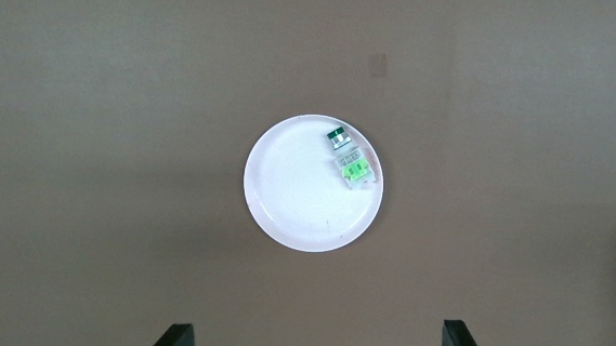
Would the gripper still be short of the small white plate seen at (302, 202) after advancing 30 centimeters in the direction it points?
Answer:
yes
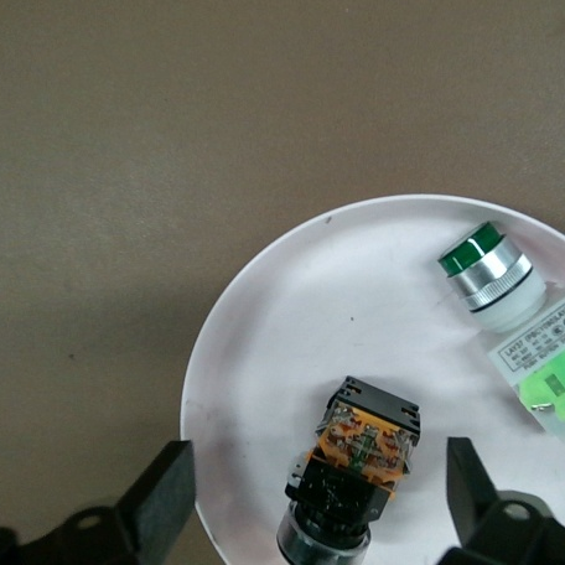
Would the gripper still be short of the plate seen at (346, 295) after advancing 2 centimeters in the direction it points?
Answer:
yes
